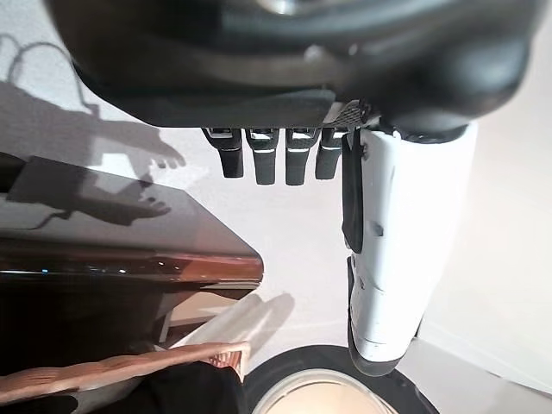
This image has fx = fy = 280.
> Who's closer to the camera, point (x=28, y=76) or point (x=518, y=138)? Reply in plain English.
It's point (x=28, y=76).
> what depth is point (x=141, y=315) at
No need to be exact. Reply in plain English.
It's roughly 12 inches from the lens.
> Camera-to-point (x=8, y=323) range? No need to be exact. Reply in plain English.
Roughly 9 inches from the viewpoint.
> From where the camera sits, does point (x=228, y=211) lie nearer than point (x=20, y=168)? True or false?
false
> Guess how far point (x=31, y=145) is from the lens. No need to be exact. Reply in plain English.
It's roughly 18 inches from the lens.
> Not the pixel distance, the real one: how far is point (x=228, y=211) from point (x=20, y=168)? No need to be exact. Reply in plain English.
That's roughly 16 inches.
